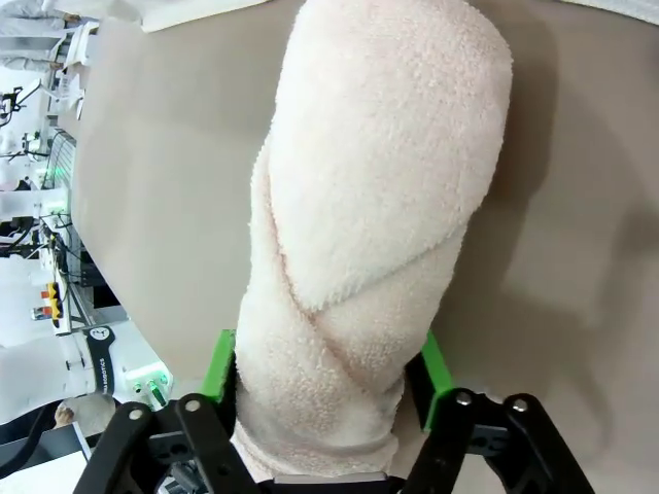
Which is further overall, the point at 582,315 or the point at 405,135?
the point at 582,315

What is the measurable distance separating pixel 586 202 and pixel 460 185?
5.7 cm

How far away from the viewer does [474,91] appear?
0.287ft

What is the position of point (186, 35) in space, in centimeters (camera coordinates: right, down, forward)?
(-12.9, -19.7, 27.8)

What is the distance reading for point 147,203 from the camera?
1.070ft

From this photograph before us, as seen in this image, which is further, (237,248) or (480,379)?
(237,248)

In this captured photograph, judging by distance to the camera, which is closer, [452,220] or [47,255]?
[452,220]

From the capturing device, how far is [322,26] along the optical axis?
0.091m

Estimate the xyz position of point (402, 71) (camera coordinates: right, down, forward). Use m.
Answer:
(0.018, -0.047, 0.086)

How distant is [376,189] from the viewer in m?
0.093

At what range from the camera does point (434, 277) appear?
10.3cm

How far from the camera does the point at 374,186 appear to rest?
0.304 feet

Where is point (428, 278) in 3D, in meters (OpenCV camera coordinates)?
(0.027, 0.007, 0.102)

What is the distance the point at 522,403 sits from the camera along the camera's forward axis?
9.8 centimetres

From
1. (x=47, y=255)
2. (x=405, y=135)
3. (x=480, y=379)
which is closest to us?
(x=405, y=135)

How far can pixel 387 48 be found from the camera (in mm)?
86

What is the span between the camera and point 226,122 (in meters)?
0.238

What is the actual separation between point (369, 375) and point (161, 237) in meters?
0.263

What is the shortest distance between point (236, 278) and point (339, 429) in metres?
0.147

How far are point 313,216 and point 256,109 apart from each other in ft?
0.489

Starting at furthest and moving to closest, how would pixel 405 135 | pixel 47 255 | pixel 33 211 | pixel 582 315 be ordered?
pixel 47 255, pixel 33 211, pixel 582 315, pixel 405 135

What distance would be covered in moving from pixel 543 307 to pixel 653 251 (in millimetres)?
47

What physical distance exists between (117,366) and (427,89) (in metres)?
0.647
